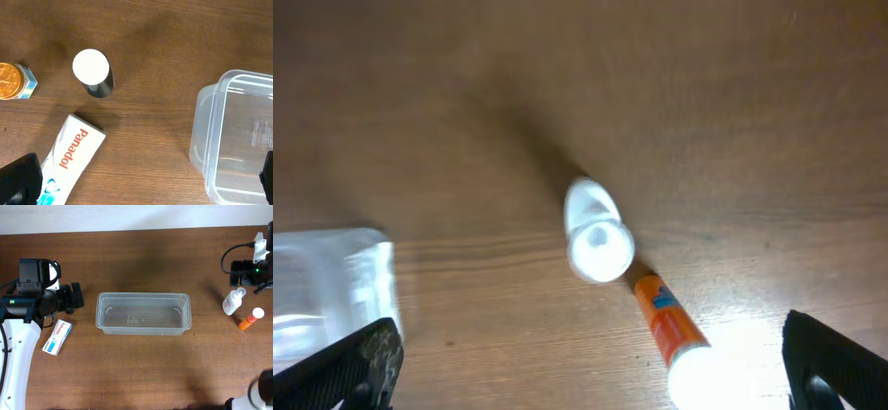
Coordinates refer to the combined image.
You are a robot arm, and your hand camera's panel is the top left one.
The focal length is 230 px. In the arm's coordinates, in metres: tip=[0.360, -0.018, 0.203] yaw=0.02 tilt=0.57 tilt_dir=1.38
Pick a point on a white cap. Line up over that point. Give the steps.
White cap: at (92, 73)
Spot straight below the gripper: (132, 125)
Gap right in the image ≈ -0.039 m
Gap up in the image ≈ 0.052 m
Image right, in the arm's axes = (cos(yaw), sin(yaw)) = (cos(0.02), sin(0.02)) = (1.000, 0.020)
Image up, in the arm's axes = (-sin(yaw), cos(yaw)) = (-0.020, 1.000)
Move = gap right · image right + gap up · image up = -0.039 · (1.000, 0.020) + 0.052 · (-0.020, 1.000) = (-0.040, 0.051) m
Goal = tip + move = (0.360, -0.018) + (-0.040, 0.051) = (0.320, 0.033) m
Distance to move = √((-0.040)² + 0.051²) = 0.065 m
Lined up before moving (within 0.02 m)? 0.065 ≥ 0.02, so no
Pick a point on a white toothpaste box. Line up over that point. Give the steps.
White toothpaste box: at (68, 161)
Spot straight below the gripper: (132, 125)
Gap right in the image ≈ -0.072 m
Gap up in the image ≈ -0.039 m
Image right, in the arm's axes = (cos(yaw), sin(yaw)) = (cos(0.02), sin(0.02)) = (1.000, 0.020)
Image up, in the arm's axes = (-sin(yaw), cos(yaw)) = (-0.020, 1.000)
Move = gap right · image right + gap up · image up = -0.072 · (1.000, 0.020) + (-0.039) · (-0.020, 1.000) = (-0.071, -0.040) m
Goal = tip + move = (0.360, -0.018) + (-0.071, -0.040) = (0.289, -0.058) m
Distance to move = √((-0.071)² + (-0.040)²) = 0.081 m
Lined up before moving (within 0.02 m)? 0.081 ≥ 0.02, so no
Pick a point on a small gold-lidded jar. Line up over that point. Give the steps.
Small gold-lidded jar: at (8, 81)
Spot straight below the gripper: (132, 125)
Gap right in the image ≈ -0.133 m
Gap up in the image ≈ 0.050 m
Image right, in the arm's axes = (cos(yaw), sin(yaw)) = (cos(0.02), sin(0.02)) = (1.000, 0.020)
Image up, in the arm's axes = (-sin(yaw), cos(yaw)) = (-0.020, 1.000)
Move = gap right · image right + gap up · image up = -0.133 · (1.000, 0.020) + 0.050 · (-0.020, 1.000) = (-0.134, 0.047) m
Goal = tip + move = (0.360, -0.018) + (-0.134, 0.047) = (0.226, 0.029) m
Distance to move = √((-0.134)² + 0.047²) = 0.142 m
Lined up before moving (within 0.02 m)? 0.142 ≥ 0.02, so no
